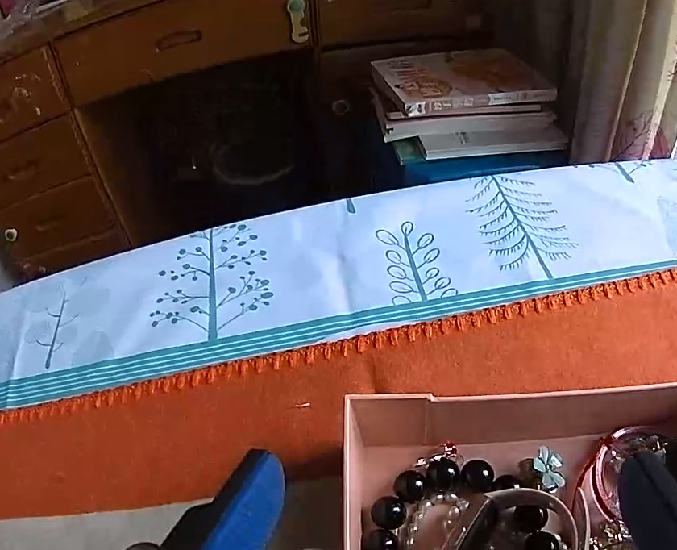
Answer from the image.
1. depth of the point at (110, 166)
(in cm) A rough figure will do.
100
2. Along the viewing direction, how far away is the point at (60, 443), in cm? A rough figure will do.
25
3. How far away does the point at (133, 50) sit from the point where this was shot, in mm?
788
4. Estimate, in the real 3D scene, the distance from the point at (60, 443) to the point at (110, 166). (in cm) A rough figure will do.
89
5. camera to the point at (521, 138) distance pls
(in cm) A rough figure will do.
68
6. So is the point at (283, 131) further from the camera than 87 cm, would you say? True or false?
True
